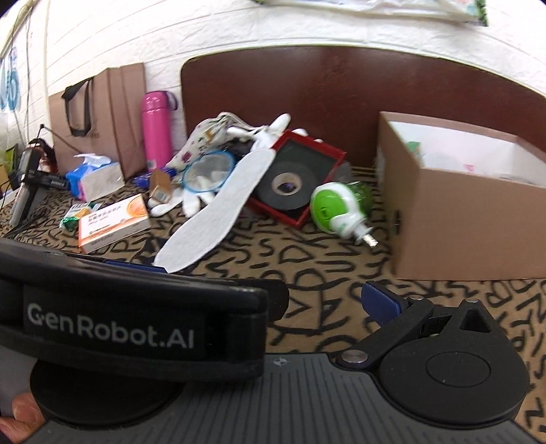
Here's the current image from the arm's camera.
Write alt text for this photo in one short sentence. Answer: A black robotic gripper reaches over a cluttered table with a patterned cloth.
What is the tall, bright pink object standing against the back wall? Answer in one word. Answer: Bottle
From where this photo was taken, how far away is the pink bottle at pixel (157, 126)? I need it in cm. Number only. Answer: 47.1
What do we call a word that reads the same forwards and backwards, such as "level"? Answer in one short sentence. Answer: It is called a palindrome.
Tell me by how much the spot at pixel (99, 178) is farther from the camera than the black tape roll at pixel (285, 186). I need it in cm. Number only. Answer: 8.6
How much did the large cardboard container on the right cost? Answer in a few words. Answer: Can't tell from the photo.
